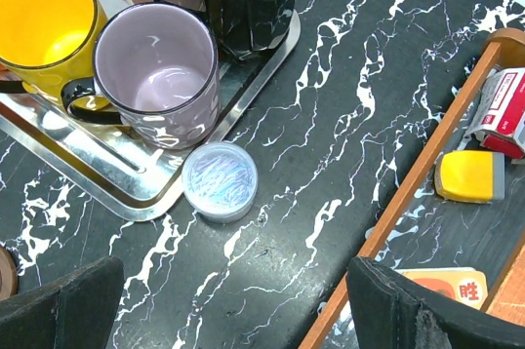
Relative to the end effector, the red-and-white box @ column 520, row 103 falls on the right.
Counting only the direction the gripper points, the cream-yellow cup is ahead of the jaw tips by 25.9 centimeters.
Measured sideways from the fingers, the position of the cream-yellow cup is 17.3 centimeters left.
Depth-wise, along the approach, the purple-grey mug lies in front of the fingers by 23.5 centimeters.
In the left-right direction, the purple-grey mug is displaced from the claw by 7.3 centimeters left.
